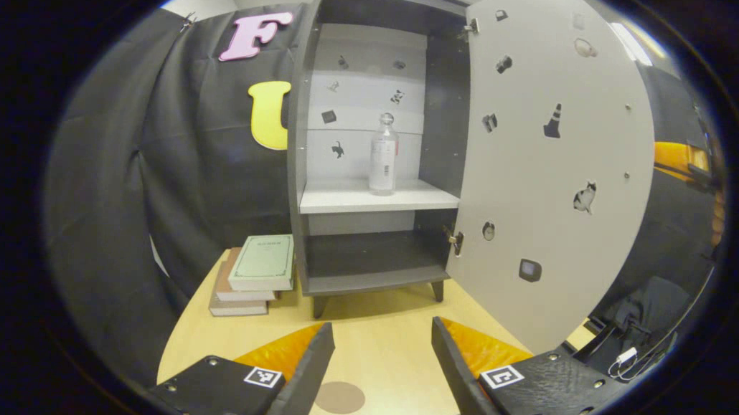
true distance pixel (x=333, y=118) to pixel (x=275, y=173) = 34.2 cm
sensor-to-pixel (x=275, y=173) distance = 81.9 cm
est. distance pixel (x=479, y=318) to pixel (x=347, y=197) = 54.0 cm
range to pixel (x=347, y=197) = 51.2 cm
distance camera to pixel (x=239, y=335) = 43.3 cm
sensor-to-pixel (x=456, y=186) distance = 53.4 cm
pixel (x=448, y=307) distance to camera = 60.3 cm
